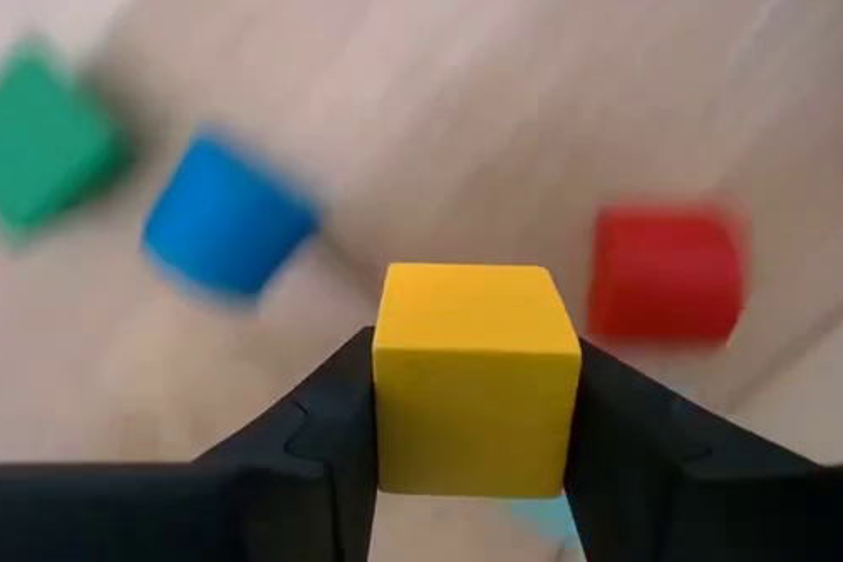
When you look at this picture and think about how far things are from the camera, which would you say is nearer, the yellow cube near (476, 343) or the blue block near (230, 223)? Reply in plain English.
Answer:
Between the yellow cube near (476, 343) and the blue block near (230, 223), the lens is nearest to the yellow cube.
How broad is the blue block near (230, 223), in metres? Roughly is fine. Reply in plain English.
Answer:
To fit around the blue block near (230, 223), the fingers should spread 0.03 m.
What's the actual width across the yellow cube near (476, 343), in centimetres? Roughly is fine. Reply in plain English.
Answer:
The breadth of the yellow cube near (476, 343) is about 3 cm.
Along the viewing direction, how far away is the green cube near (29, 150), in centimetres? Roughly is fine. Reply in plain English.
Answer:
The distance between the lens and the green cube near (29, 150) is 12 cm.
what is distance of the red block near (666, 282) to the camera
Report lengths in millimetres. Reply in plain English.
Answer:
The z-distance from the camera to the red block near (666, 282) is 123 mm.
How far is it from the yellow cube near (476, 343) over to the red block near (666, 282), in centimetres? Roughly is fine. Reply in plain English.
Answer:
From the yellow cube near (476, 343) to the red block near (666, 282) it is 7 cm.
